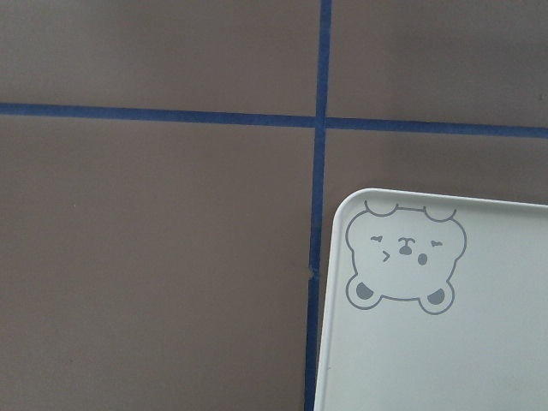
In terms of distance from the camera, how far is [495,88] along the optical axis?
1.206 feet

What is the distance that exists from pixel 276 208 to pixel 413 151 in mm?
136

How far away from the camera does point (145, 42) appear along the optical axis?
34.9 centimetres

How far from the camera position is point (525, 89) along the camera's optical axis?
0.369 m

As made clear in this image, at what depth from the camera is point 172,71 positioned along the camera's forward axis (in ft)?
1.153

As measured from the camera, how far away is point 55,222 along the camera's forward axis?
13.79 inches

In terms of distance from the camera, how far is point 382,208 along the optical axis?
0.364 m

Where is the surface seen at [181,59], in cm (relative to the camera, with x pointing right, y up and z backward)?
(-8.2, 13.1, -35.1)

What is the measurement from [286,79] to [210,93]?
69 mm

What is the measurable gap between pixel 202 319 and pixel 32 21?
300 mm

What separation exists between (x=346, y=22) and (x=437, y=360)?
0.321 meters

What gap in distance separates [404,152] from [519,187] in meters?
0.115

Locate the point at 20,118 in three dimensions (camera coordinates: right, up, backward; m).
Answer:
(-0.222, 0.078, -0.346)

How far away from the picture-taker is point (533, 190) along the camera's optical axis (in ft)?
1.225

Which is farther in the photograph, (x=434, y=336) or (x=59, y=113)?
(x=434, y=336)

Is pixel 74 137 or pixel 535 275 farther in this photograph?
pixel 535 275

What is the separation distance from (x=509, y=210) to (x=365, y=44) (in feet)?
0.668

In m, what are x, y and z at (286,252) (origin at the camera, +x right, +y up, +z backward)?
(0.011, -0.040, -0.362)

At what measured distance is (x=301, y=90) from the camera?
358mm

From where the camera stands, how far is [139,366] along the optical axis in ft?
1.176
